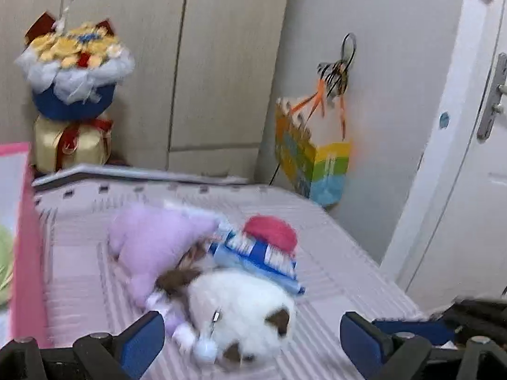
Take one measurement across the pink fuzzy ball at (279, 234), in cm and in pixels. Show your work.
True size ≈ 6.5 cm
Edges: (247, 219), (297, 243)
Apparent size = √((297 − 247)² + (243 − 219)²) = 55 px
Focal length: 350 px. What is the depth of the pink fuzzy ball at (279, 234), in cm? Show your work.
Distance = focal length × true size ÷ apparent size = 350 × 6.5 ÷ 55 = 41.4 cm
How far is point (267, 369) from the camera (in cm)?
27.9
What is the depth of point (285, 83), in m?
1.105
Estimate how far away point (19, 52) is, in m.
0.683
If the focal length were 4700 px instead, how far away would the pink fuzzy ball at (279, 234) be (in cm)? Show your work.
Distance = focal length × true size ÷ apparent size = 4700 × 6.5 ÷ 55 = 555.5 cm
